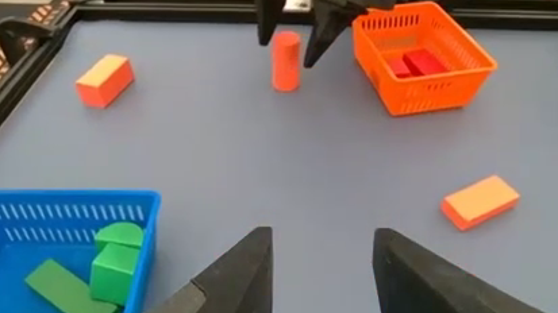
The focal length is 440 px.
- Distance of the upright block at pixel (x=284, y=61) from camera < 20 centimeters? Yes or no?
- no
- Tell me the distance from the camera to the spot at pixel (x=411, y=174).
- 41.2 centimeters
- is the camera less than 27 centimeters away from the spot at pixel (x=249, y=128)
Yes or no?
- no
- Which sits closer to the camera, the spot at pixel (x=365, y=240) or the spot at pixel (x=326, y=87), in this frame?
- the spot at pixel (x=365, y=240)
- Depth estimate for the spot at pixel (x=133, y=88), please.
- 51.9 centimeters
